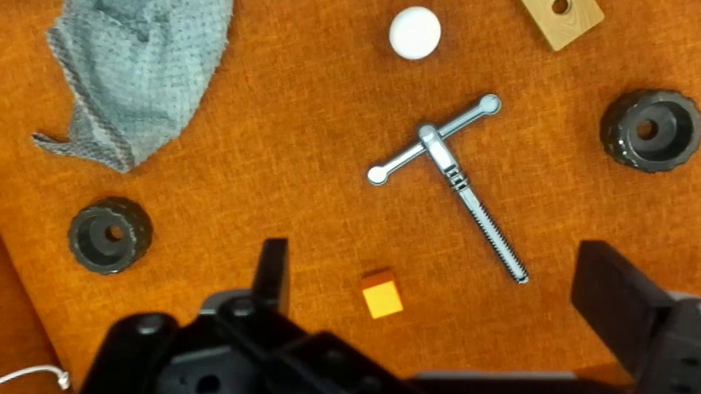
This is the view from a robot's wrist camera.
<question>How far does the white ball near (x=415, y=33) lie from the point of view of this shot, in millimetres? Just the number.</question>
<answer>356</answer>
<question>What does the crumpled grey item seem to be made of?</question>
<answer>Woven fabric</answer>
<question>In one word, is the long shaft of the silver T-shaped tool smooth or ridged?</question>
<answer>Ridged</answer>
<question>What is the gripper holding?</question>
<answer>The gripper isn't holding anything.</answer>
